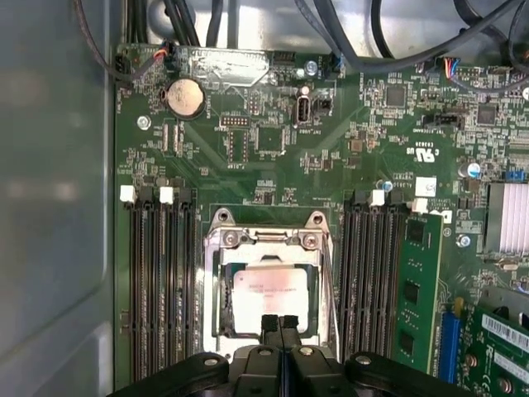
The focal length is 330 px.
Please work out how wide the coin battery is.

20 mm

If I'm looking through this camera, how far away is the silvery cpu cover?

189 mm

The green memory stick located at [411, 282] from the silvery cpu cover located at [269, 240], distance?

84 mm

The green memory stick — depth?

184 mm

